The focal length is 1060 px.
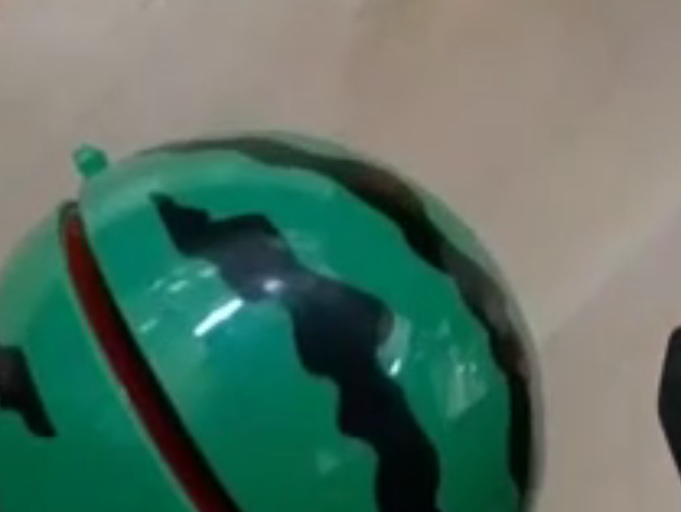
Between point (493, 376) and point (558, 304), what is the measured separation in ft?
0.220

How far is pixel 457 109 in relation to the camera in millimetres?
155

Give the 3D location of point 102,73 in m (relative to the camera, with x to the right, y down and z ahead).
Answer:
(-0.032, -0.024, 0.138)

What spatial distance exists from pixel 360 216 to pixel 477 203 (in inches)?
2.47

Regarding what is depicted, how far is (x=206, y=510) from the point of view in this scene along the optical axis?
86 millimetres

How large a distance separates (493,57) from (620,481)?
0.067m

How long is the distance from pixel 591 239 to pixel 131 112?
7.1cm

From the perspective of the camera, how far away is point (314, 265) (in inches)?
3.62

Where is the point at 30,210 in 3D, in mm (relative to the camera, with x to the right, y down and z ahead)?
(-41, -6, 136)

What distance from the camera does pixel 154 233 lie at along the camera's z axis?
0.304 feet

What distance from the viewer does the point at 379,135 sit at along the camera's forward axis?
0.151m

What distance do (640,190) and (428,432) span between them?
0.086 metres

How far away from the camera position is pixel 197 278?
90 mm

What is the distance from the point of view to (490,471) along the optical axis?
0.096m

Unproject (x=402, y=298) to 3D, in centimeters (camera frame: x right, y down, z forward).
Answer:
(0.5, 0.4, 9.4)

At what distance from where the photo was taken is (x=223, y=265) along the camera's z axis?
0.091m

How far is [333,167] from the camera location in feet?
0.333
